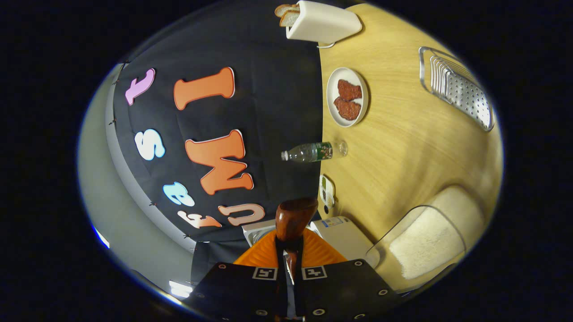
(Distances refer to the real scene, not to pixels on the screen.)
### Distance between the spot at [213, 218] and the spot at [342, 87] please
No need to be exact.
Best guess: 1144 millimeters.

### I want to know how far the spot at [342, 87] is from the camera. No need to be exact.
It's 361 millimeters away.

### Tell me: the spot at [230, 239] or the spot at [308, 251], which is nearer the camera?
the spot at [308, 251]

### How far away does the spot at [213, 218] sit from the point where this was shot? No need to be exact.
Close to 888 millimeters.

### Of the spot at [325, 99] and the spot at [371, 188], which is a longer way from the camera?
The spot at [325, 99] sits farther back.

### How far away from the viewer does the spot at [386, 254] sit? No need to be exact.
It's about 252 millimeters away.

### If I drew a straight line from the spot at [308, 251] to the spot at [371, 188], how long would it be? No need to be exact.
roughly 362 millimeters

